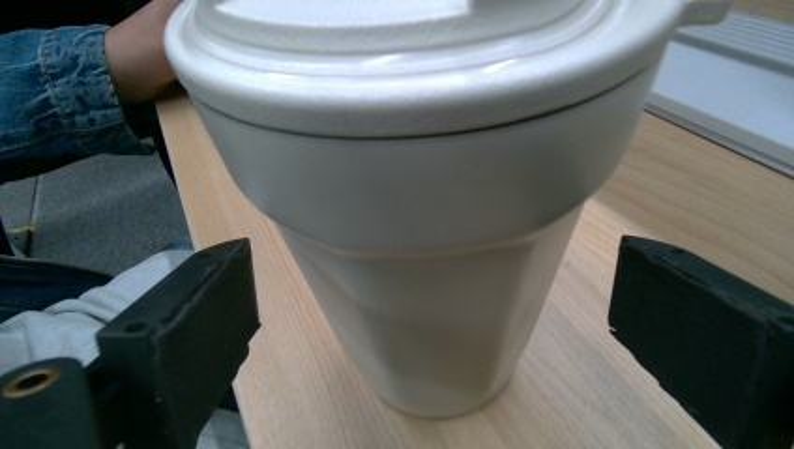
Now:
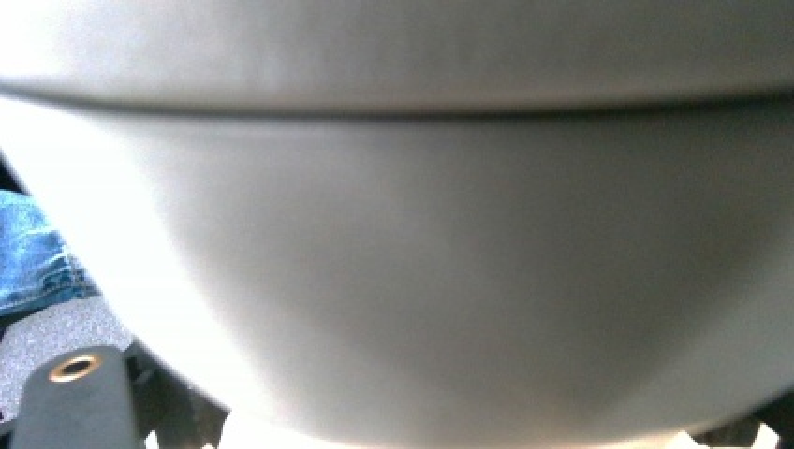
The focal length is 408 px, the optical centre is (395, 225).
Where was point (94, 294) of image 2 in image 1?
[87, 140]
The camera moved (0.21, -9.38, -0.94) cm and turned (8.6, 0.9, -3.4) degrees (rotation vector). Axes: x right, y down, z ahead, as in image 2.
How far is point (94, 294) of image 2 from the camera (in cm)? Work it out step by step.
In image 1: (87, 140)
Lens distortion: small
Without the rotation = (87, 140) rotated by (-8.6, -0.9, 3.4) degrees = (88, 184)
Disparity in y = 184 - 294 = -110 px
Pixels from centre = 184 - 225 = -41 px
Depth = (focal length * move down - pixels from centre * move ahead) / disparity = (408 * (-9.38) - (-41) * (-0.94)) / (-110) = (-3827.04 - 38.54) / (-110) = -3865.58 / (-110) = 35.1 cm
